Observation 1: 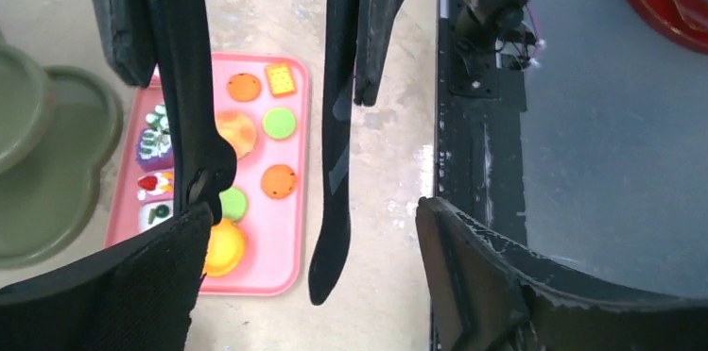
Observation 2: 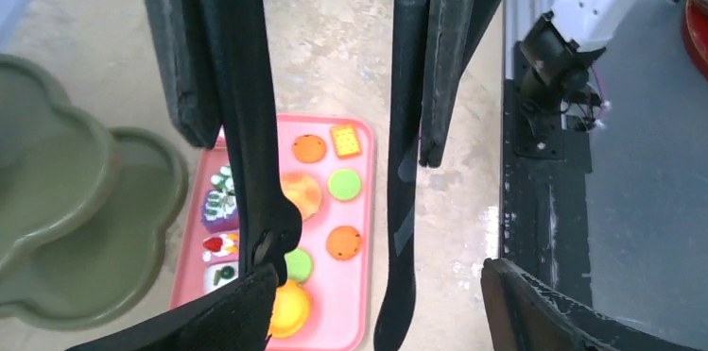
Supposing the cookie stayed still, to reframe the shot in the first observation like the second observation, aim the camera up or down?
Up

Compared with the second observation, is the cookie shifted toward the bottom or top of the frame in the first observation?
Top

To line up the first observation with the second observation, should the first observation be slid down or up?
Down

